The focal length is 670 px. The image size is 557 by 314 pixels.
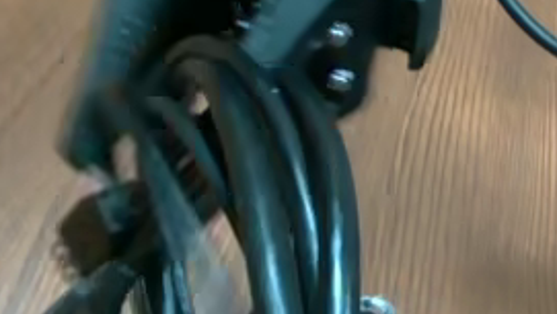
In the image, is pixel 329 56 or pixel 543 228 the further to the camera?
pixel 543 228

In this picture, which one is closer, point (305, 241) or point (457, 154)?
point (305, 241)

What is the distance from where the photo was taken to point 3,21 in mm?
753

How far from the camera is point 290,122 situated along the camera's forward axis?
3.84 inches

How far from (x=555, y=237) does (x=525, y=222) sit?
0.032 m

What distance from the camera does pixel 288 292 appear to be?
0.081 meters

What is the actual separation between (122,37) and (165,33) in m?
0.015

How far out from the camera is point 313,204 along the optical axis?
9.1 cm

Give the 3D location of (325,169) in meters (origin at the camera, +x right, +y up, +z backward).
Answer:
(0.007, -0.002, -0.093)

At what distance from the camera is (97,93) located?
177 mm

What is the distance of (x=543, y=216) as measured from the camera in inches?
25.65

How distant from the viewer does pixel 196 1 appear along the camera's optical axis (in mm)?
198

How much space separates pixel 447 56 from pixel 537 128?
0.441 feet

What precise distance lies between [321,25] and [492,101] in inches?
24.07

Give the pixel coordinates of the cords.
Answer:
(286, 228)

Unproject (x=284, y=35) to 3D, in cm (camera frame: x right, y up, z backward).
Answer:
(0.2, 3.0, -16.5)

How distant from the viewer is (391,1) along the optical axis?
19.2 cm

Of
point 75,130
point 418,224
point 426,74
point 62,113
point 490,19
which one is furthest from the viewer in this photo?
point 490,19
